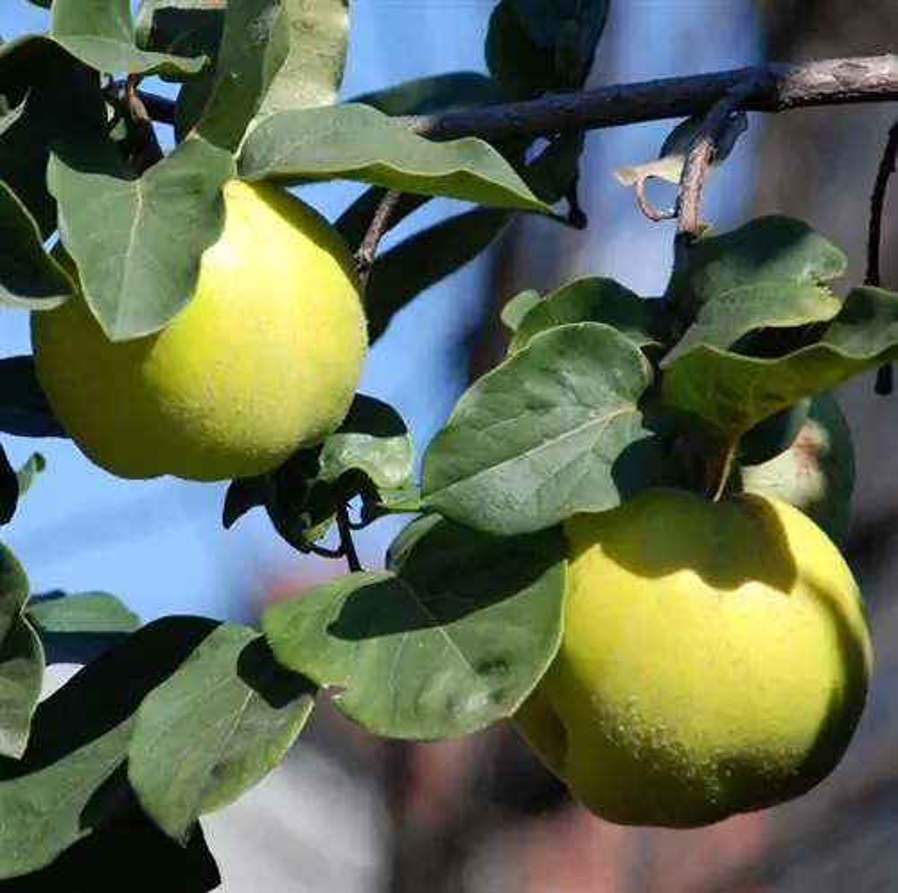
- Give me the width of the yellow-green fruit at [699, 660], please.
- around 83 mm
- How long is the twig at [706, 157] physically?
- around 44 mm
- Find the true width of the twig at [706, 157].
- around 6 mm
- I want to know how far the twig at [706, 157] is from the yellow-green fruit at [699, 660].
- around 127 mm
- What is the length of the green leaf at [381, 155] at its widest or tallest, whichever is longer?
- around 70 mm
